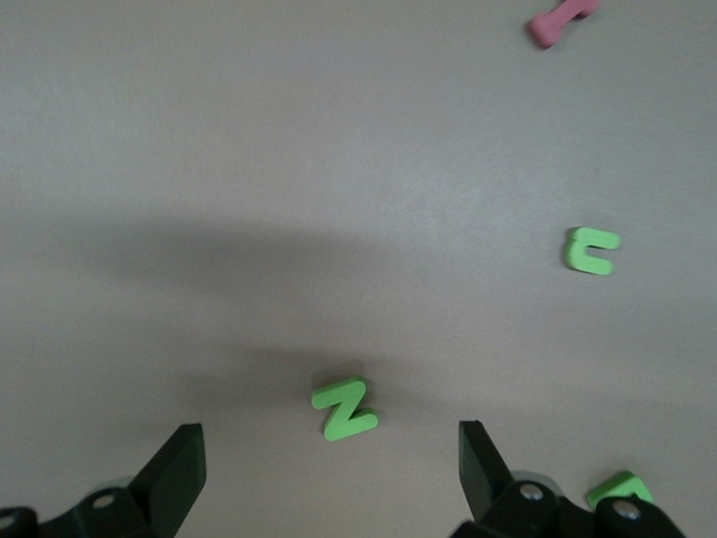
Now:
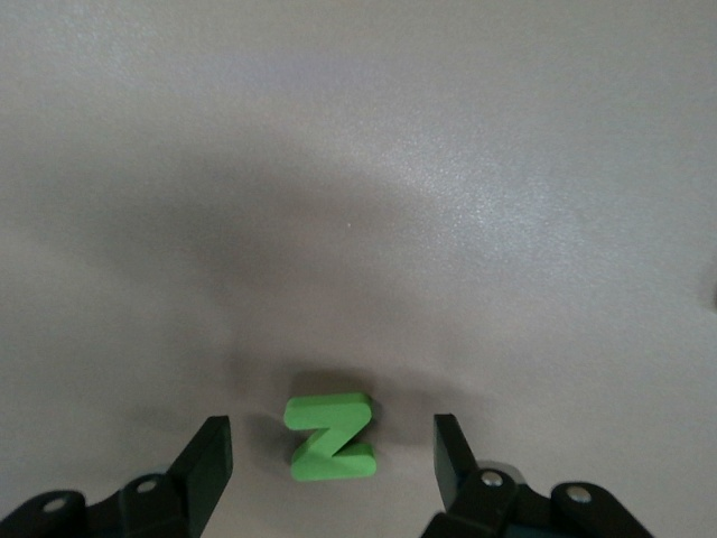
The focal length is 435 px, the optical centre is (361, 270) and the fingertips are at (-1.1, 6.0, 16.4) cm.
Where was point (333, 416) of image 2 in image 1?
[343, 393]
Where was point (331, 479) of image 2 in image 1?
[350, 435]
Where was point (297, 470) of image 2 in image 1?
[329, 434]
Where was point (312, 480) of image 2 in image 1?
[339, 438]
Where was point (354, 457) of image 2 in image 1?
[362, 417]
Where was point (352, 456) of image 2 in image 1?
[360, 417]
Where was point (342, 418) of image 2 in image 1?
[349, 394]
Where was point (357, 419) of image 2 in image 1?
[357, 393]
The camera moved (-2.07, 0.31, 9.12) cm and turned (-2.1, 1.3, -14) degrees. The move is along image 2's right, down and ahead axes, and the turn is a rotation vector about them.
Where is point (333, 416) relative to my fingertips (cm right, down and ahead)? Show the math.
In image 1: (343, 393)
Lens distortion: small
Without the rotation = (343, 393) rotated by (2.1, -1.3, 14) degrees = (306, 367)
Parallax in y = 367 - 416 = -49 px
Pixels from centre = 367 - 270 = 97 px
Depth = (focal length * move down - pixels from centre * move ahead) / parallax = (435 * 0.31 - 97 * 9.12) / (-49) = (134.85 - 884.64) / (-49) = -749.79 / (-49) = 15.3 cm
Right of the camera = (x - centre x) * depth / focal length = (333 - 361) * 15.3 / 435 = -1.0 cm
Down from the camera = (y - centre y) * depth / focal length = (416 - 270) * 15.3 / 435 = 5.1 cm
Offset = (right, down, depth) - fingertips = (-1.0, 5.1, 15.3) - (-1.1, 6.0, 16.4) = (0.1, -0.9, -1.1) cm
If I closed now, would that point be between the fingertips? yes
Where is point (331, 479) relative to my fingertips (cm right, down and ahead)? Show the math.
In image 1: (350, 435)
Lens distortion: small
Without the rotation = (350, 435) rotated by (2.1, -1.3, 14) degrees = (303, 409)
Parallax in y = 409 - 479 = -70 px
Pixels from centre = 409 - 270 = 139 px
Depth = (focal length * move down - pixels from centre * move ahead) / parallax = (435 * 0.31 - 139 * 9.12) / (-70) = (134.85 - 1267.68) / (-70) = -1132.83 / (-70) = 16.2 cm
Right of the camera = (x - centre x) * depth / focal length = (331 - 361) * 16.2 / 435 = -1.1 cm
Down from the camera = (y - centre y) * depth / focal length = (479 - 270) * 16.2 / 435 = 7.8 cm
Offset = (right, down, depth) - fingertips = (-1.1, 7.8, 16.2) - (-1.1, 6.0, 16.4) = (0.0, 1.8, -0.2) cm
If I closed now, would that point be between the fingertips? no
